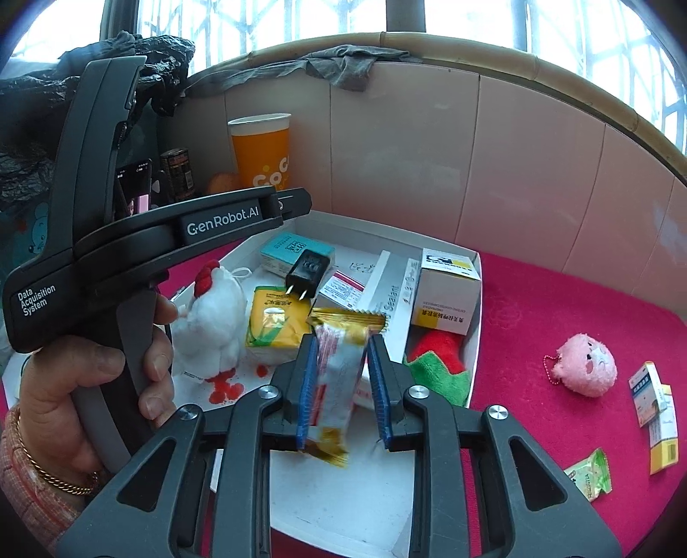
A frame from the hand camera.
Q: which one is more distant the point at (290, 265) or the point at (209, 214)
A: point at (290, 265)
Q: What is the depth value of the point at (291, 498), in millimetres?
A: 127
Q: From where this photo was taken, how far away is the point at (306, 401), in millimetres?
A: 74
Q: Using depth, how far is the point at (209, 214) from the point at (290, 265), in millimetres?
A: 197
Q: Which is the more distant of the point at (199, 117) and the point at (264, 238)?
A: point at (199, 117)
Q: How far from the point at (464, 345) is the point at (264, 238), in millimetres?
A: 248
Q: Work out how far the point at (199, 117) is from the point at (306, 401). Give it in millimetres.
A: 520
